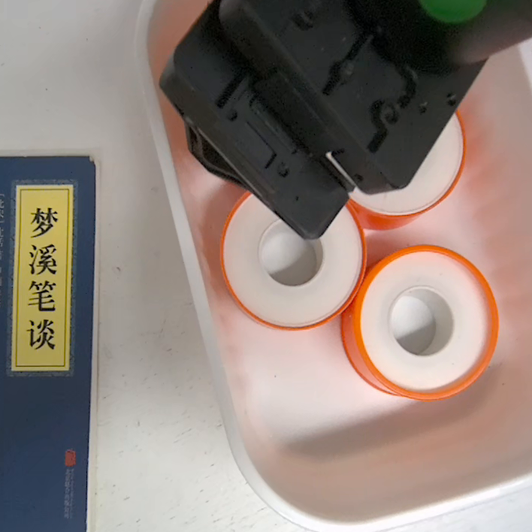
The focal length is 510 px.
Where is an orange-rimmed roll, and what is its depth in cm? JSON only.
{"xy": [421, 317], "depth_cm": 26.8}
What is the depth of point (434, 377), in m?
0.244
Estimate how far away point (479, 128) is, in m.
0.248
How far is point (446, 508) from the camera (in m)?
0.201
